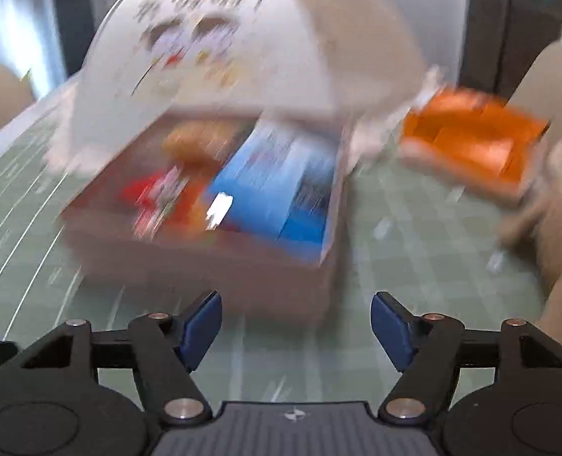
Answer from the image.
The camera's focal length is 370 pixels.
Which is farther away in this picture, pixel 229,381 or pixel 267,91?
Pixel 267,91.

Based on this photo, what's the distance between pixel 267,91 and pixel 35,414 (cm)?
40.4 centimetres.

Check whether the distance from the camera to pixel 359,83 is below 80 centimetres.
Yes.

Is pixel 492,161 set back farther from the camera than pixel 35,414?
Yes.

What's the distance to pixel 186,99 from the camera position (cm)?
41.4 centimetres.

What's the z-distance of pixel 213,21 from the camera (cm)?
40.3 centimetres.

